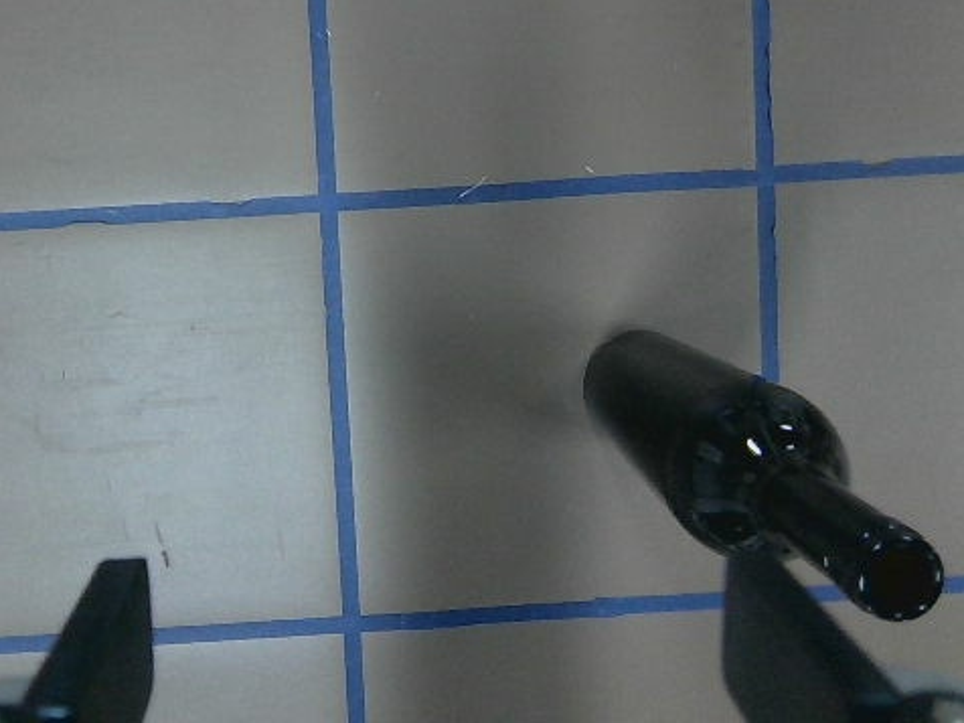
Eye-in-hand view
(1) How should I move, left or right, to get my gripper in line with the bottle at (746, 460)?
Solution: right
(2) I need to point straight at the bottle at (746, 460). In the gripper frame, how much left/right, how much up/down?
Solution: 132 mm right / 44 mm down.
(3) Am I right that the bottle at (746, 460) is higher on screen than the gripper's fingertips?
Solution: Yes.
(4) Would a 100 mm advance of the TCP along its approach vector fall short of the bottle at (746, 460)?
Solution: Yes.
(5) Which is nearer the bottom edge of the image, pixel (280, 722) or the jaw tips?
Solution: Pixel (280, 722).
